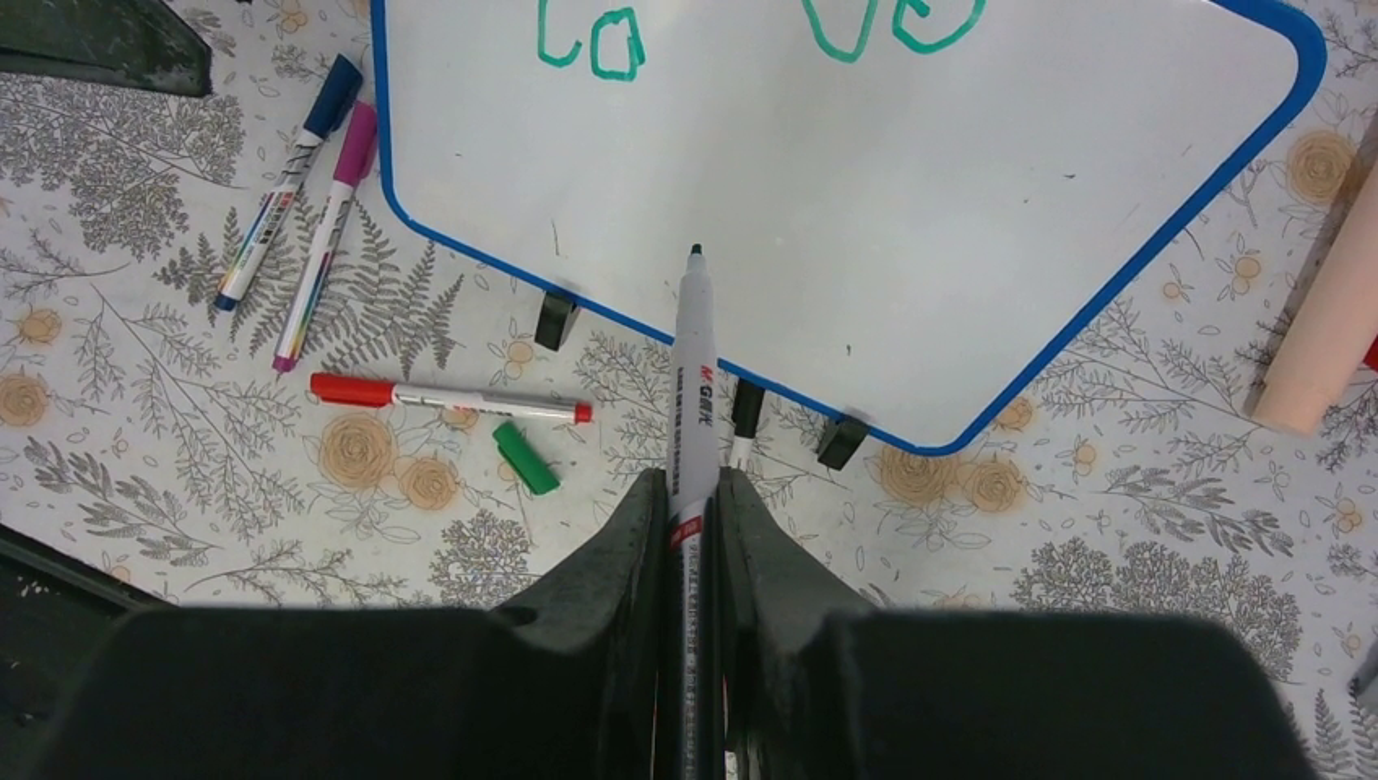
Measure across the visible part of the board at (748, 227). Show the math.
Actual span ≈ 31.7 cm
Opposite edges: (413, 227), (1180, 227)
Span in pixels = 1180 - 413 = 767 px
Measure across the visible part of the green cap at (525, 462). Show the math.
Actual span ≈ 4.0 cm
Opposite edges: (499, 428), (548, 491)
Span in pixels = sqrt((548 - 499)^2 + (491 - 428)^2) = 80 px
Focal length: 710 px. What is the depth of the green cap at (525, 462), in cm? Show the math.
Distance = focal length * actual span / span in pixels = 710 * 4.0 / 80 = 35.5 cm
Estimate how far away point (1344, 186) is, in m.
0.366
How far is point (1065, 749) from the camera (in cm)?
3.0
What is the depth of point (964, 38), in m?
0.214
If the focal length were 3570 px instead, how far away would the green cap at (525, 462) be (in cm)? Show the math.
Distance = focal length * actual span / span in pixels = 3570 * 4.0 / 80 = 178.5 cm
